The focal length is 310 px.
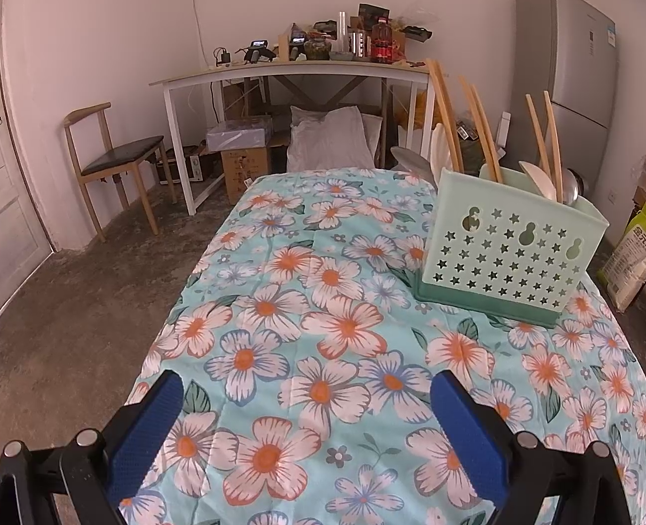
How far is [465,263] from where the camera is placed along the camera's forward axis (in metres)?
0.271

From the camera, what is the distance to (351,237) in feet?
1.181

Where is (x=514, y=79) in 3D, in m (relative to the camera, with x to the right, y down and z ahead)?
(1.448, -1.407, 1.656)

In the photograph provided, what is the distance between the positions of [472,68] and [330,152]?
1377mm

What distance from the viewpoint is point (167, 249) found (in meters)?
1.228

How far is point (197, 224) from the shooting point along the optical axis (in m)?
1.385

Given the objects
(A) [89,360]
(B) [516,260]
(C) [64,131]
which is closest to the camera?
(B) [516,260]

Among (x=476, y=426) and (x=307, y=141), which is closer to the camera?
(x=476, y=426)

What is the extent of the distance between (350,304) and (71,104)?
1695 millimetres

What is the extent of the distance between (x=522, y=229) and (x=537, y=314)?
4.31 inches

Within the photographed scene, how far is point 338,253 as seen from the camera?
1.098ft

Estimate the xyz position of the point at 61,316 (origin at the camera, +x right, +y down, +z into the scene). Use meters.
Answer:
(-1.036, 0.189, 0.876)

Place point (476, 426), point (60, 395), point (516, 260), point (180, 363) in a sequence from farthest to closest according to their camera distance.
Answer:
point (60, 395), point (516, 260), point (180, 363), point (476, 426)

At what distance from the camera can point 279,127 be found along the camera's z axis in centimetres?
155.3

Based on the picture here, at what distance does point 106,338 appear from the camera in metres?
0.823

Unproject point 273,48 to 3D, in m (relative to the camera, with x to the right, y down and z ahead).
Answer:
(-0.234, -1.142, 1.318)

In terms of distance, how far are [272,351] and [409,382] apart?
4.46 inches

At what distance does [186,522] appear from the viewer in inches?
5.04

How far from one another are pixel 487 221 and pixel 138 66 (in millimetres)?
2117

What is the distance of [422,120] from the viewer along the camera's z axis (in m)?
1.762

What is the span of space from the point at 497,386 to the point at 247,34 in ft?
8.503

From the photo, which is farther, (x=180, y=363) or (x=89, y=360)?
(x=89, y=360)

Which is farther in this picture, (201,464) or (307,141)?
(307,141)
